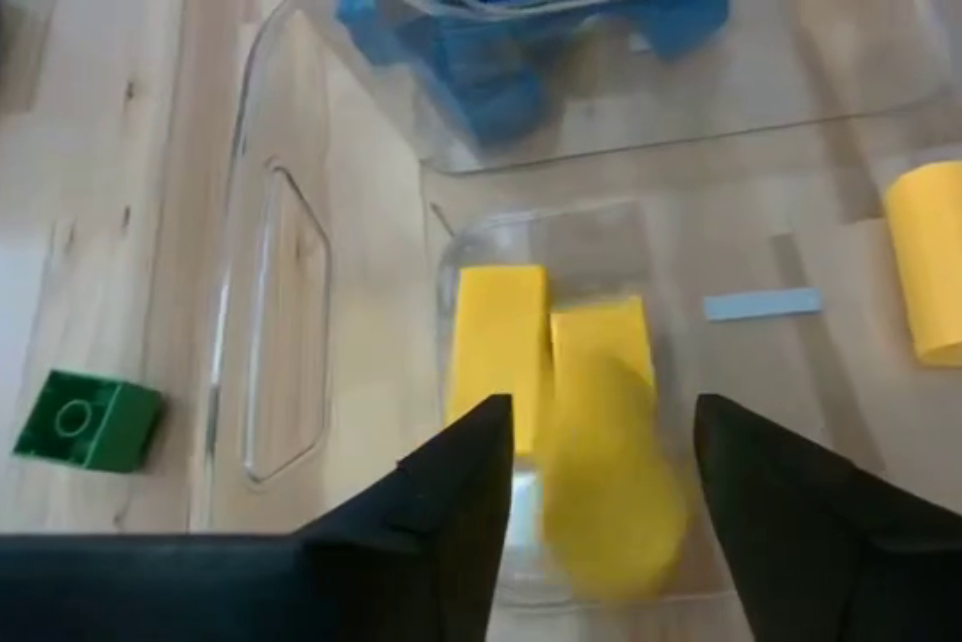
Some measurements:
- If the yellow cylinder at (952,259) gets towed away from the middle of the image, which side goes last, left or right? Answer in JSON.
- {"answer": "left"}
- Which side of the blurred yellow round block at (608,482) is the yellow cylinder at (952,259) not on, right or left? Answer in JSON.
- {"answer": "left"}
